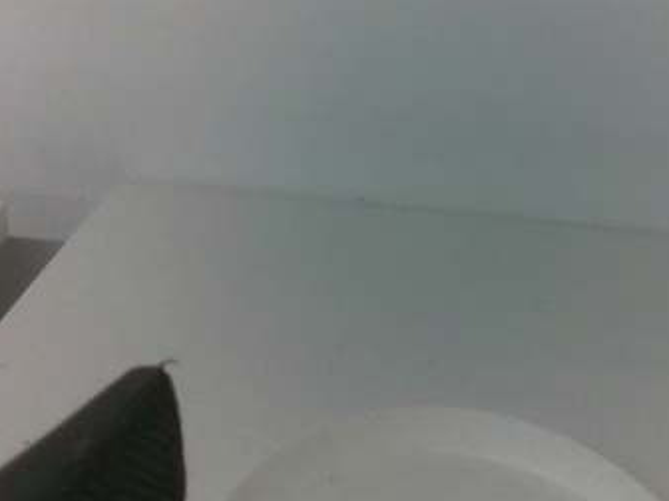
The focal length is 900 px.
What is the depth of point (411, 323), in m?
0.518
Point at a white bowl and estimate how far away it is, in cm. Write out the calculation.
Location: (448, 482)
Edges: (243, 479), (636, 479)
Size in the image = 636 − 243 = 393 px
Actual size ≈ 16.7 cm
Distance = focal length × actual size / size in the image = 900 × 16.7 / 393 = 38.2 cm
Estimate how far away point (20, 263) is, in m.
0.626
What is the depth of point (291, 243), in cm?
59.4
